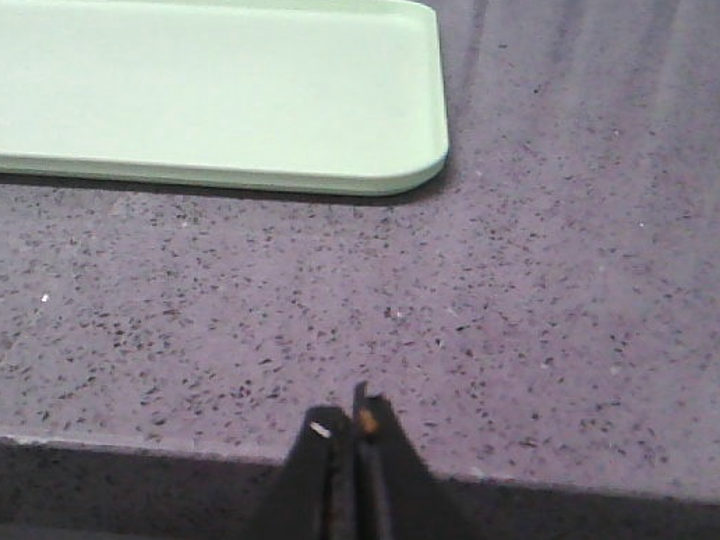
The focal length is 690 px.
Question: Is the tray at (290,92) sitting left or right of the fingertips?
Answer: left

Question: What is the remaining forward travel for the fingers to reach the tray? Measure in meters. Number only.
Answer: 0.283

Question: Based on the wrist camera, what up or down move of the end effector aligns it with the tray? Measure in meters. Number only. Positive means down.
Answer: -0.029

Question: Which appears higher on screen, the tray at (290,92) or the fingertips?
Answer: the tray at (290,92)

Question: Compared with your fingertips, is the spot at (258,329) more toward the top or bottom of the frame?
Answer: top

